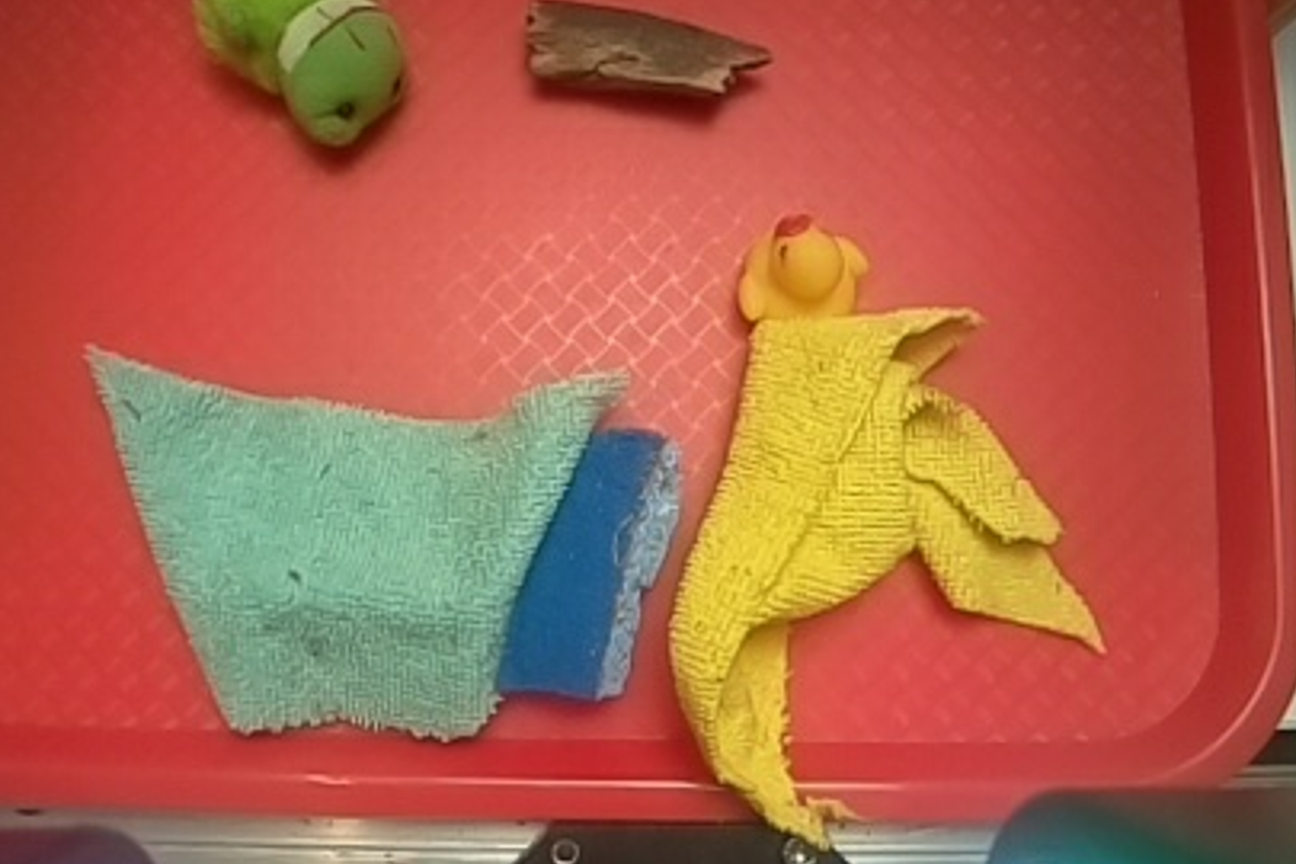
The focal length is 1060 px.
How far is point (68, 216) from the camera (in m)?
0.300
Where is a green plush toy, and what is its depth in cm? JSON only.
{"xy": [302, 14], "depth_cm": 27.1}
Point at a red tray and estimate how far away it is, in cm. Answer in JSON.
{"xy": [1016, 104], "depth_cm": 29.5}
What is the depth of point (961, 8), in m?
0.298
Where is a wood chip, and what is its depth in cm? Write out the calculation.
Location: (641, 49)
Edge pixels: (527, 39), (759, 68)
Size in pixels = √((759 − 527)² + (68 − 39)²) = 234 px
True size ≈ 6.4 cm
Distance = focal length × true size ÷ size in pixels = 1060 × 6.4 ÷ 234 = 29.0 cm
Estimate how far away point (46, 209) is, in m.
0.300
